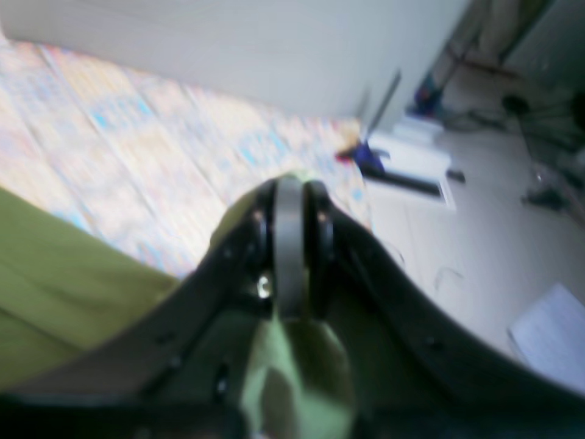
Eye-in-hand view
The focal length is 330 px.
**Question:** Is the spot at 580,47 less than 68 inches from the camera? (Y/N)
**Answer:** Y

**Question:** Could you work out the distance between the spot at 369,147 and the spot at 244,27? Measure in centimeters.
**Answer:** 30.8 centimeters

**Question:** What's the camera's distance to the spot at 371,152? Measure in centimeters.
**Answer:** 65.3 centimeters

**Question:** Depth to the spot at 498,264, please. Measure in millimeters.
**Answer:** 619 millimeters

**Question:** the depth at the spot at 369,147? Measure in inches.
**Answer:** 25.6 inches

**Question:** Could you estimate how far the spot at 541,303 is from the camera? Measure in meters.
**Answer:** 0.590 meters

